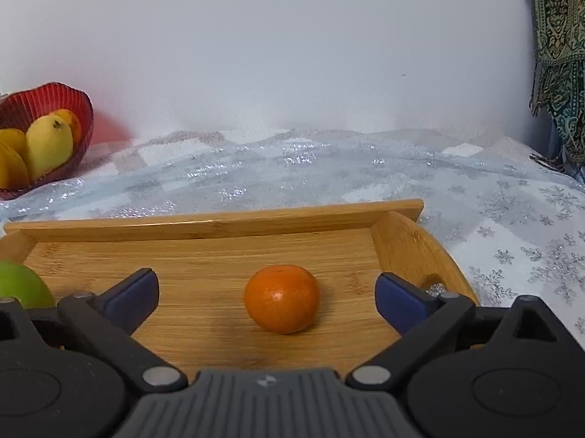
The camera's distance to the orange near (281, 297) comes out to 182 mm.
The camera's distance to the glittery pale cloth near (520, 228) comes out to 263 mm.
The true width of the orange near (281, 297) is 42 mm.
